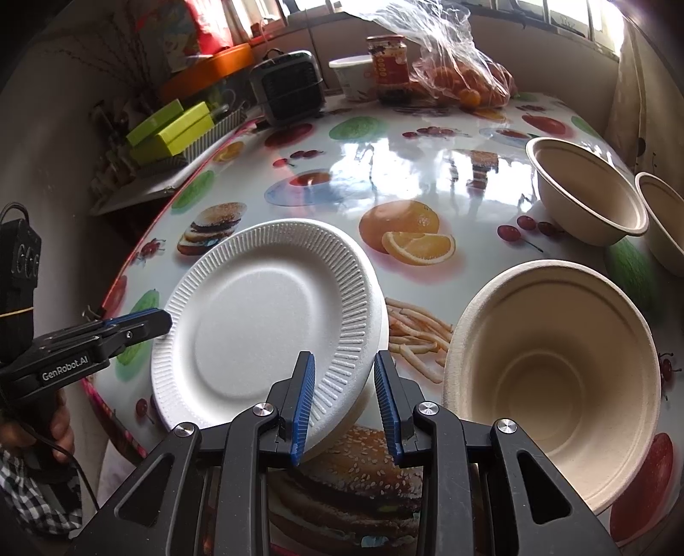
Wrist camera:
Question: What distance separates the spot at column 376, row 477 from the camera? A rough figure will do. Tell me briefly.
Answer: Approximately 0.11m.

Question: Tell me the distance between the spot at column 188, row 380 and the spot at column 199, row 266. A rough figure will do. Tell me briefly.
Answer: I'd say 0.09m.

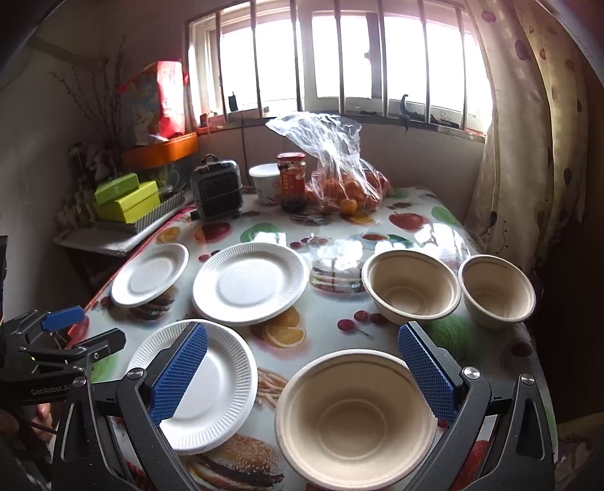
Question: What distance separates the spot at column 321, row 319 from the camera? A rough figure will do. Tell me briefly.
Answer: Approximately 0.29m.

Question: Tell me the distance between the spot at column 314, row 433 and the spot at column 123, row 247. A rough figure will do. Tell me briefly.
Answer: I'd say 0.61m.

